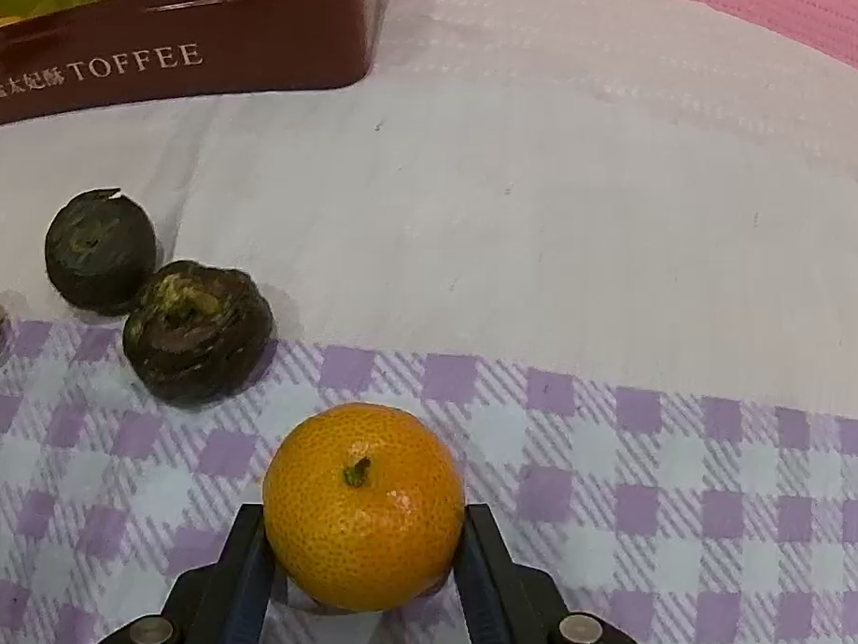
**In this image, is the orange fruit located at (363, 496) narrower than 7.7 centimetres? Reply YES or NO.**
YES

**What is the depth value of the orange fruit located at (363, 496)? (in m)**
0.100 metres

